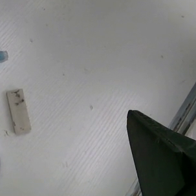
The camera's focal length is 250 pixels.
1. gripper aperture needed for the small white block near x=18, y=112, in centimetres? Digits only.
2.1
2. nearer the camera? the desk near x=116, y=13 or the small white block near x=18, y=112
small white block
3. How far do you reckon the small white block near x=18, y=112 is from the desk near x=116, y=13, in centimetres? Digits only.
21.4
